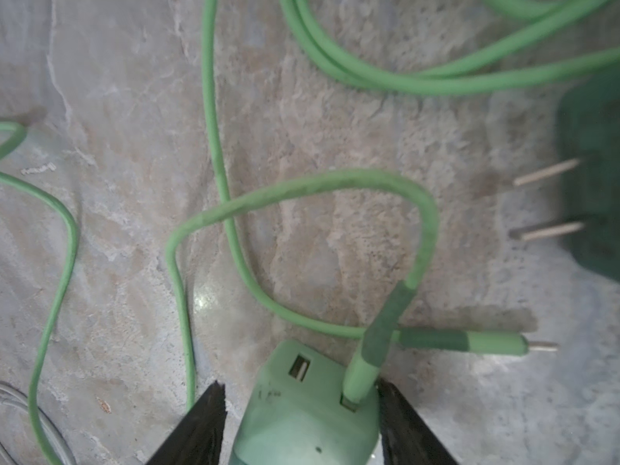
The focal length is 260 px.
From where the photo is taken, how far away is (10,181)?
129 mm

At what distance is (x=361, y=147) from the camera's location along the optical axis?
84 mm

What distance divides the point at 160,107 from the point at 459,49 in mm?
102

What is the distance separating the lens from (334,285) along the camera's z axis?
0.09 meters

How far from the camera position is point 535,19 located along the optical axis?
6.6 centimetres

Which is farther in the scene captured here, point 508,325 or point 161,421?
point 161,421

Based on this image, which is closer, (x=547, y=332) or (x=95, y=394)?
(x=547, y=332)

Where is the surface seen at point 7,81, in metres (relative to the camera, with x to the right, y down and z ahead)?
(-0.144, -0.068, 0.124)

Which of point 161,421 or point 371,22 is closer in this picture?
point 371,22

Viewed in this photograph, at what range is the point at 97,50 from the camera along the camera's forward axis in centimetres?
10.7

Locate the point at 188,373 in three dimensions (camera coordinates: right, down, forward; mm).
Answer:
(-59, 64, 119)

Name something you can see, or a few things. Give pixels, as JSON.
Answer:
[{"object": "light green plug", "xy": [304, 415]}]

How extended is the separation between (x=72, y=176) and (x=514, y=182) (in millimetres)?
177

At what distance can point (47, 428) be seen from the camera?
16.8 centimetres

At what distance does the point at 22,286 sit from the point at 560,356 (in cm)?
25.9

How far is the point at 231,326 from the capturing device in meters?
0.11

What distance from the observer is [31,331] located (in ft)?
0.51

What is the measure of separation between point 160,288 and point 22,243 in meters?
0.10
